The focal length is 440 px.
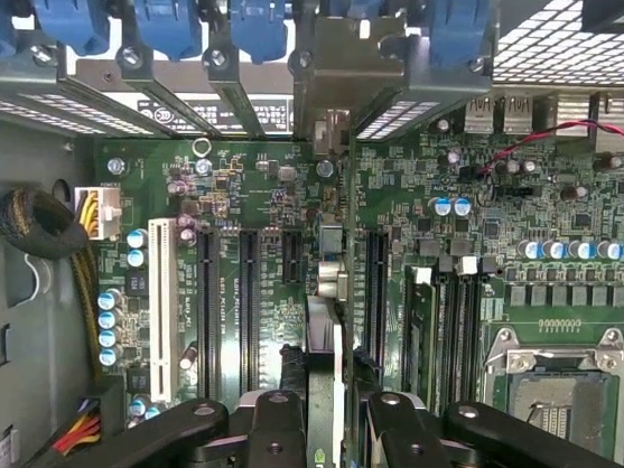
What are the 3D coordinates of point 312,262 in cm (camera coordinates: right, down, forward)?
(0.0, 1.4, 21.5)

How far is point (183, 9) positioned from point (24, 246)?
4.25 inches

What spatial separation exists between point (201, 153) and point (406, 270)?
114mm

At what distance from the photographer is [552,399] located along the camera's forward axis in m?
0.23

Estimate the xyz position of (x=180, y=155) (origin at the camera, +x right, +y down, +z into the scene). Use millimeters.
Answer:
(-63, -38, 209)

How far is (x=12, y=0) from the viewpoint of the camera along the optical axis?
0.307 ft

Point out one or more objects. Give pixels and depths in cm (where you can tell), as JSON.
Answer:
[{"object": "gpu", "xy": [334, 290]}, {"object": "motherboard", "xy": [485, 211], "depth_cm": 21.8}]

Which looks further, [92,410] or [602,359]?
[602,359]

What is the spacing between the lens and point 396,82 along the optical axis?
107mm

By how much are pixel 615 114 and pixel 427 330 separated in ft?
0.41

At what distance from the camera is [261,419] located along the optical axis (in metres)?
0.10

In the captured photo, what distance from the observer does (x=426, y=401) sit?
221 mm

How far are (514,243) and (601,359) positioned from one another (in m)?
0.07

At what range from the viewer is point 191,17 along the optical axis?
0.09m

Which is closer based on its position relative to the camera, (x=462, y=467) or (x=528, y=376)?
(x=462, y=467)

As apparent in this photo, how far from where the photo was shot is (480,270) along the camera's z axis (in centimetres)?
20.3

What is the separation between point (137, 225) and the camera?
0.689ft

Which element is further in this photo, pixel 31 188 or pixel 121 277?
pixel 121 277
